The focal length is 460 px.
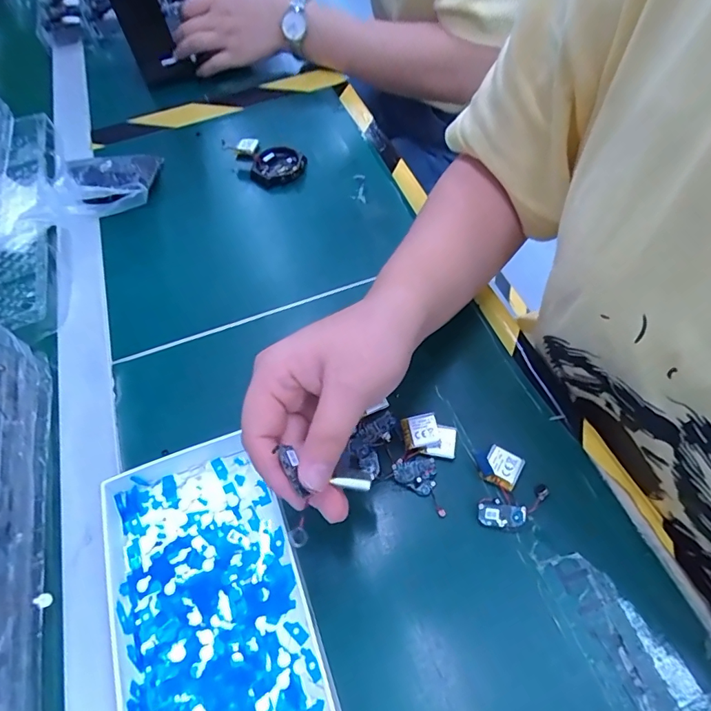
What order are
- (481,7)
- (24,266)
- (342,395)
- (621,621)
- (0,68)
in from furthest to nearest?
(0,68) > (481,7) > (24,266) > (621,621) > (342,395)

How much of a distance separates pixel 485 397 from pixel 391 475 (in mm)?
89

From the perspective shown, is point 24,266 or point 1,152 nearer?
point 24,266

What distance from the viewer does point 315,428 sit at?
0.724 ft

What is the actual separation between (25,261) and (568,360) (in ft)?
1.483

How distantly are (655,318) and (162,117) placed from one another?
0.533 metres

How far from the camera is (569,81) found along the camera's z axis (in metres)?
0.238

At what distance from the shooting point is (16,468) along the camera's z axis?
29.0cm

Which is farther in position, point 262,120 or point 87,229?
point 262,120

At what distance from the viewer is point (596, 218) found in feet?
0.768

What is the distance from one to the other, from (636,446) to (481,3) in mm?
460

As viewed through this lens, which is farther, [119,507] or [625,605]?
[119,507]

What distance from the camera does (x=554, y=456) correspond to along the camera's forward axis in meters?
0.293

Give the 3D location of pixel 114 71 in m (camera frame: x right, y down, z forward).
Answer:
(-0.308, -0.362, 0.584)

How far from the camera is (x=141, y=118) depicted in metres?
0.523

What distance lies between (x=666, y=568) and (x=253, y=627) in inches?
9.25

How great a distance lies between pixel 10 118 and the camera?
487 millimetres

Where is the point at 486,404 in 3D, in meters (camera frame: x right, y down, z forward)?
(0.092, 0.034, 0.320)

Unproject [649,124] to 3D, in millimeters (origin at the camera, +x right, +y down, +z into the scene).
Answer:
(132, -104, 205)

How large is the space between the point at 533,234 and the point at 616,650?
0.269 meters

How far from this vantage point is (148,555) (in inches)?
10.77

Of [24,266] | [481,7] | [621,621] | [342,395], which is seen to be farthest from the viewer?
[481,7]

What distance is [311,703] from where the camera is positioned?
0.235m
